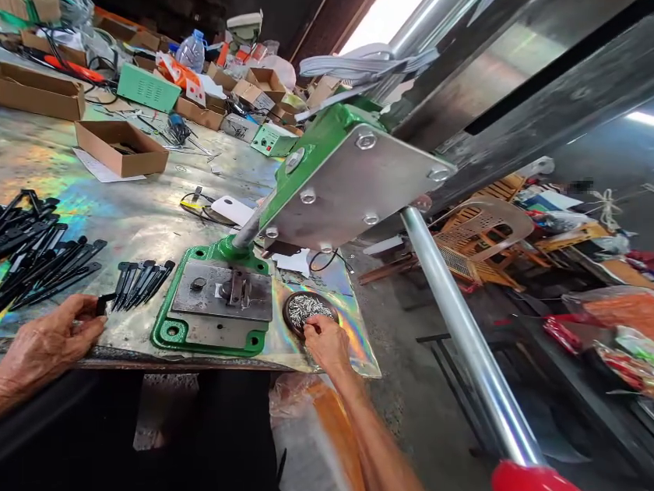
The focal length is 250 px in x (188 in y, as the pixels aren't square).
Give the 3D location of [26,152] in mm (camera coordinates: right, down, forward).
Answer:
(-555, -235, 324)

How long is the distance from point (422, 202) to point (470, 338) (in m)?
0.153

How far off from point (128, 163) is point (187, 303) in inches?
15.27

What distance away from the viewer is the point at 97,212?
1.118 ft

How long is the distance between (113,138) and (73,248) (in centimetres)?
38.2

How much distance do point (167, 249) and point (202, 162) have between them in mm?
410

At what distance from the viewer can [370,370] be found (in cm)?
49.4

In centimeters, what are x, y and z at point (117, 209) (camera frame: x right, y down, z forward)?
(-38.2, -9.0, 36.9)

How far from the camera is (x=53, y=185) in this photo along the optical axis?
12.58 inches

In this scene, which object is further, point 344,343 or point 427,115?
point 344,343

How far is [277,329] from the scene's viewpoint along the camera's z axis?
42.5 centimetres

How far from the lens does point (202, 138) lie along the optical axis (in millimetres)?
706

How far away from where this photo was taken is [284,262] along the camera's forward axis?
20.44 inches

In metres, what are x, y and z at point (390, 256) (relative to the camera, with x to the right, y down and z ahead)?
(0.464, 0.108, 2.132)

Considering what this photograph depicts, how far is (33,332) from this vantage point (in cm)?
16.6

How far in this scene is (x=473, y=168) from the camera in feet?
4.594

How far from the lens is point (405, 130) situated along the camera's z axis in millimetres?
144

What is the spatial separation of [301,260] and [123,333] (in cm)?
37.4

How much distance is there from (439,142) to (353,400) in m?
0.364
